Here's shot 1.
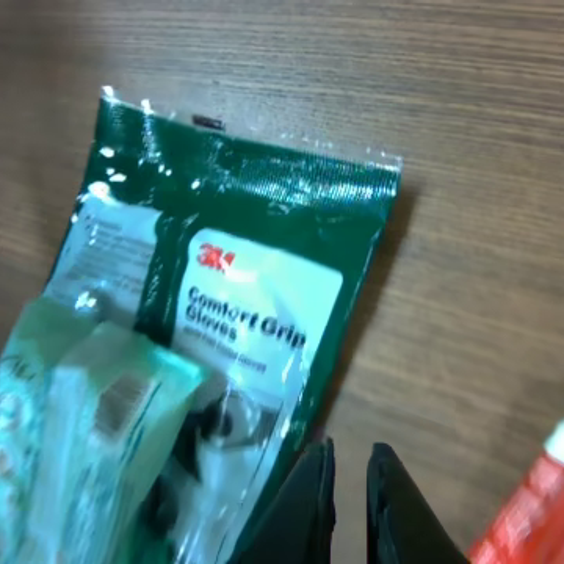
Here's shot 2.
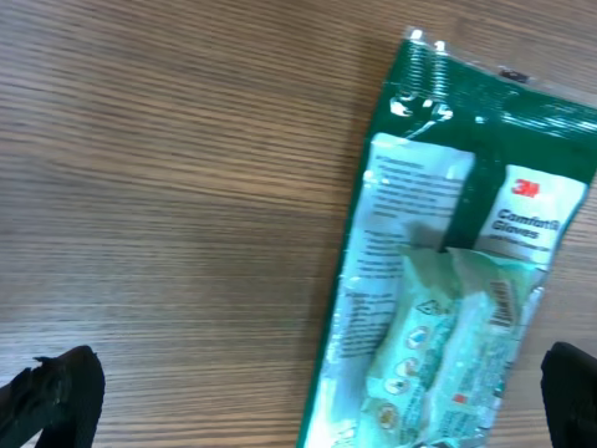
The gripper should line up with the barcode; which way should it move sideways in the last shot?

right

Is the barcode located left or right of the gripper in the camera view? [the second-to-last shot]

left

